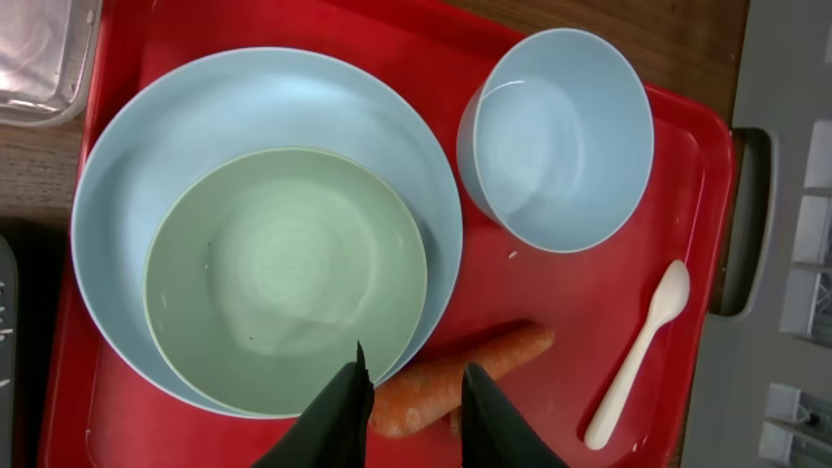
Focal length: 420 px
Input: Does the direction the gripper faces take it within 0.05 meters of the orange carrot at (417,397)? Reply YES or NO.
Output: NO.
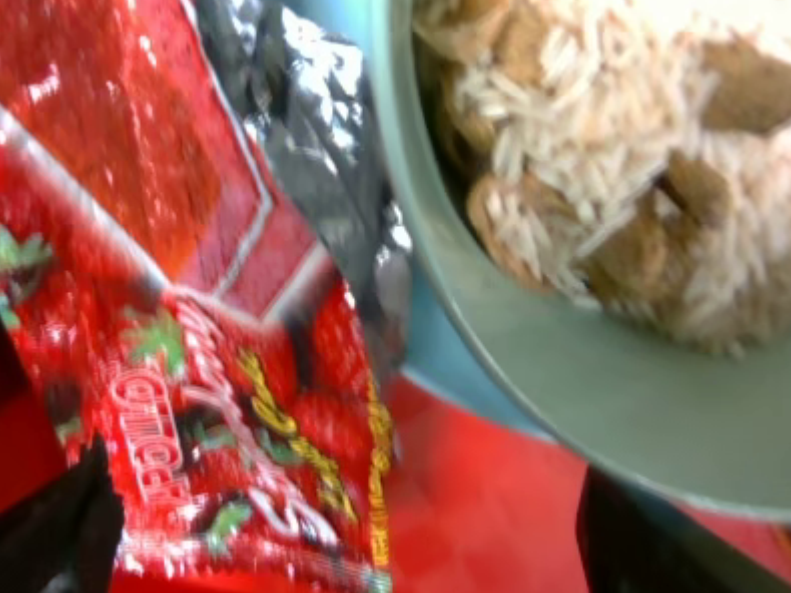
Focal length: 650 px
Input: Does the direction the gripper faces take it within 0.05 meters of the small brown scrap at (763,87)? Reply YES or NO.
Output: NO.
